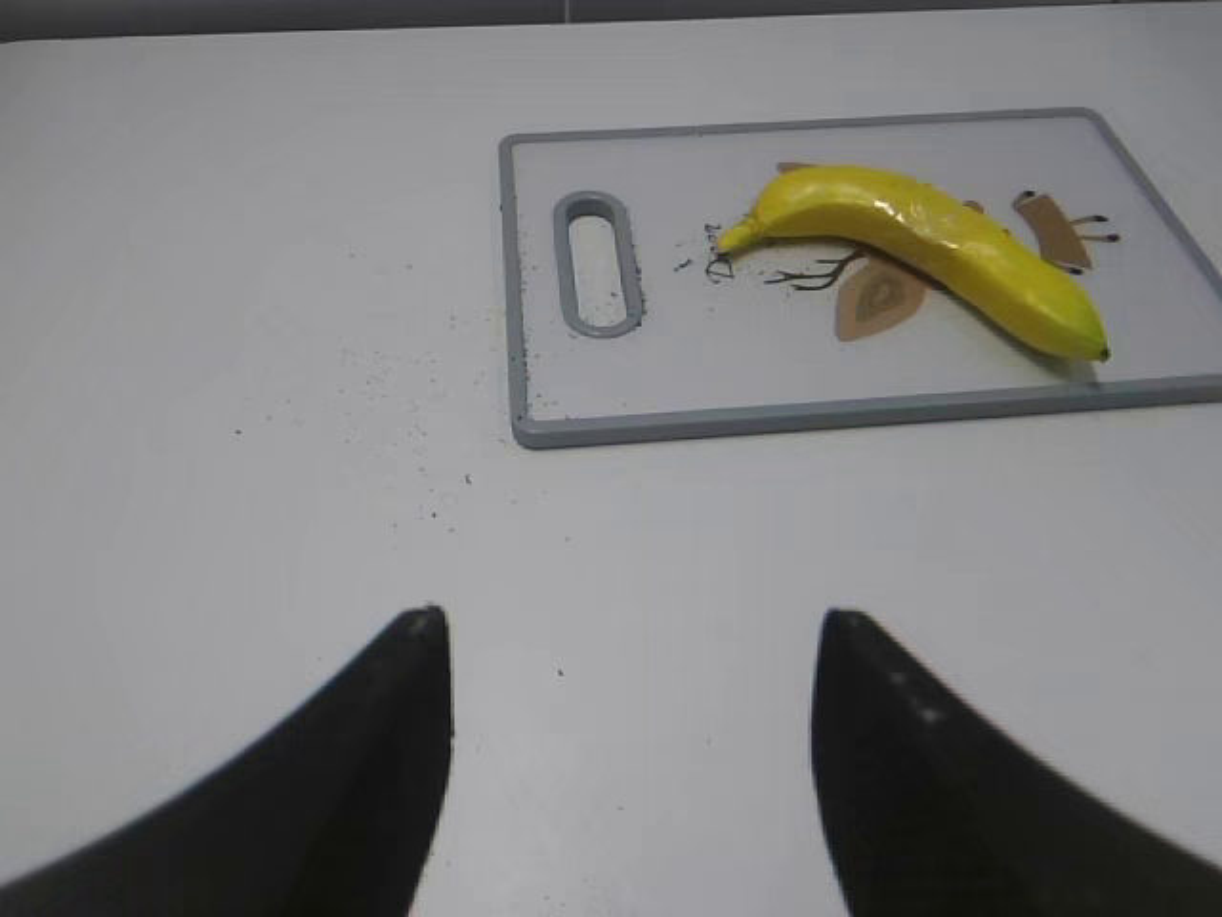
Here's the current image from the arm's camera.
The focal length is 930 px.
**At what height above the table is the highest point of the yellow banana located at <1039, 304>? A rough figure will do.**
4 cm

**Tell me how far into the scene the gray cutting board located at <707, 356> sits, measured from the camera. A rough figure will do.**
45 cm

